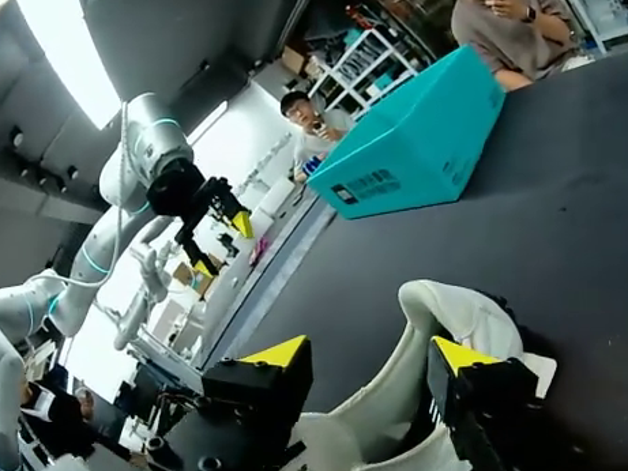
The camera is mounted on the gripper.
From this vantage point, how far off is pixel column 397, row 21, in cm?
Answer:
256.0 centimeters
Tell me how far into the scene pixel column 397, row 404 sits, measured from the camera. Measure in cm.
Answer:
16.8 centimeters
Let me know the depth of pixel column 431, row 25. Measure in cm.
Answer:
282.0 centimeters
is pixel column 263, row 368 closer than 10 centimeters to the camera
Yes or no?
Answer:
yes
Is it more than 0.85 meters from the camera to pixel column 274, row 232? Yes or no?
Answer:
yes
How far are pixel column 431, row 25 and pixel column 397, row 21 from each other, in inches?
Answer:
27.4 inches
